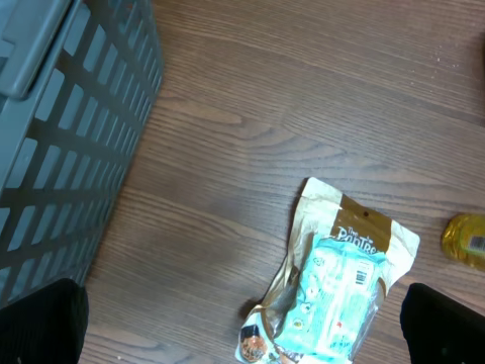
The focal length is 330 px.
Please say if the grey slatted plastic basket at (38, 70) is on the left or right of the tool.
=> Left.
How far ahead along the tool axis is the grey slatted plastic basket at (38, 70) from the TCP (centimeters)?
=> ~7.6 centimeters.
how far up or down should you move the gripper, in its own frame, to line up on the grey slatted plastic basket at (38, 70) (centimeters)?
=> 5.4 centimeters up.
